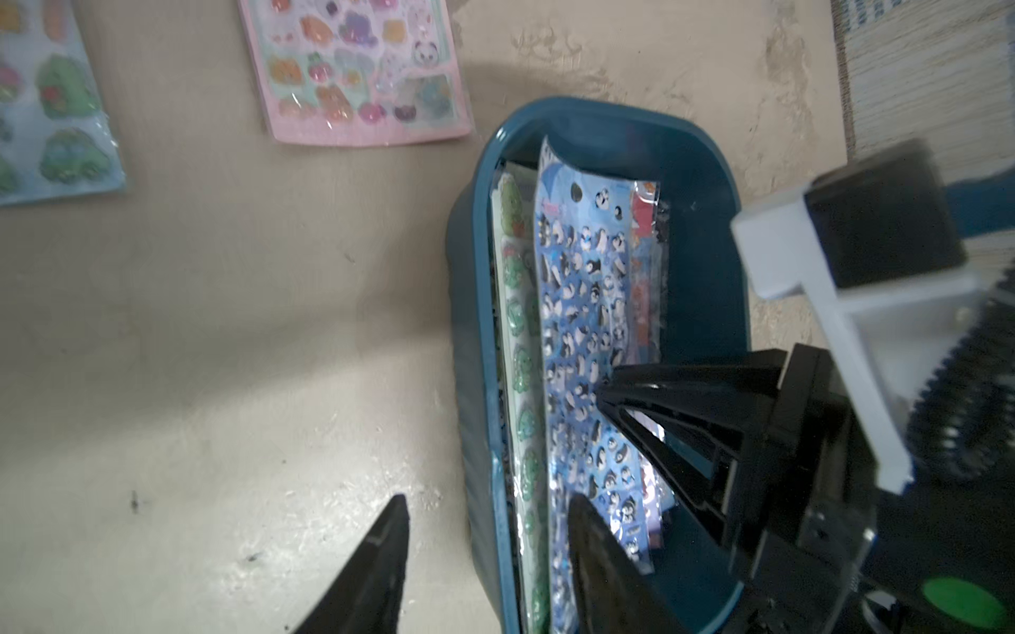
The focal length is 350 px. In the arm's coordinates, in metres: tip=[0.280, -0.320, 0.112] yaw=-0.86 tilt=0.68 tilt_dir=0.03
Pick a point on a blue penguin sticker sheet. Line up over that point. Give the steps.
Blue penguin sticker sheet: at (583, 203)
Where the gripper would land: (407, 423)
Error right in the image ≈ 0.082 m
Error up in the image ≈ 0.104 m
Image right, in the arm's axes = (cos(yaw), sin(yaw)) = (cos(-0.86), sin(-0.86)) = (0.652, -0.758)
Image up, in the arm's axes = (-sin(yaw), cos(yaw)) = (0.758, 0.652)
Move = error right · image right + error up · image up = 0.082 · (0.652, -0.758) + 0.104 · (0.758, 0.652) = (0.132, 0.006) m
Target = tip + move = (0.280, -0.320) + (0.132, 0.006) = (0.412, -0.314) m
Distance to move = √(0.132² + 0.006²) = 0.132 m
Lined up already (within 0.02 m)? 0.132 ≥ 0.02, so no
